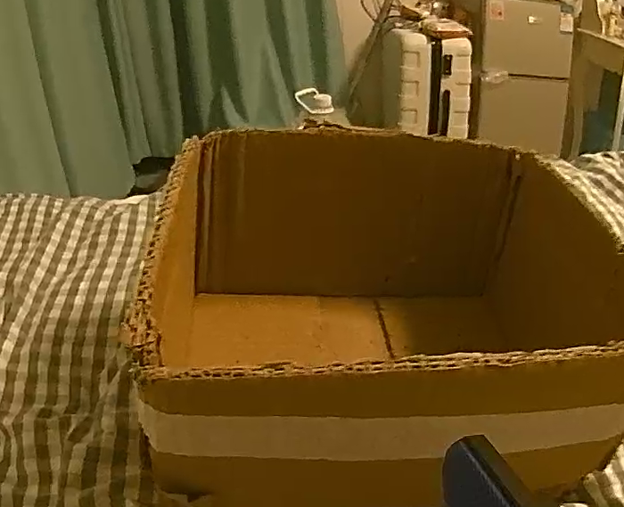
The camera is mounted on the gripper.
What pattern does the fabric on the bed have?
A checked pattern
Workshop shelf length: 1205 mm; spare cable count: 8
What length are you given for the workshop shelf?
1205 mm
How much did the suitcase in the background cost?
I can't tell the suitcase's price from this photo.
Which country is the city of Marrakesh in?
Marrakesh is in Morocco.
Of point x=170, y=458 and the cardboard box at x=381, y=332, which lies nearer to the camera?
point x=170, y=458
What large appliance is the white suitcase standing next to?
A fridge
